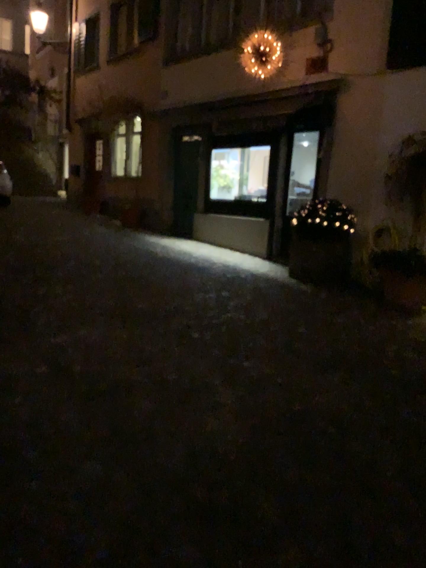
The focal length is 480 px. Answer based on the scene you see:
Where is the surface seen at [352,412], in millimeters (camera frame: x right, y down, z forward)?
(858, 823, 2910)

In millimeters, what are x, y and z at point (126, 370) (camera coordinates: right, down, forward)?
(-590, 639, 3285)

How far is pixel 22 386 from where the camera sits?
2916 mm

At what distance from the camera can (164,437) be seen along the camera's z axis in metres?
2.52

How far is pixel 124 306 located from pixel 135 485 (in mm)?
2720

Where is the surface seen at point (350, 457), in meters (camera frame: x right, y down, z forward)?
(0.70, 0.91, 2.43)

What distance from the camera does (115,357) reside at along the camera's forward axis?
350cm

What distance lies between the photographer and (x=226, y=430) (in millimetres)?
2625

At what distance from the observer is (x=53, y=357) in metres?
3.42

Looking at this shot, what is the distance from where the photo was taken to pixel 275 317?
15.8ft

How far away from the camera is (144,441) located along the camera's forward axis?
2.47 m

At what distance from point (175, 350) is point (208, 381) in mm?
586

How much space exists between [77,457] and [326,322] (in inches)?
123

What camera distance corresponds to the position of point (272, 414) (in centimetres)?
284

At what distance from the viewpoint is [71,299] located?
4.77 meters
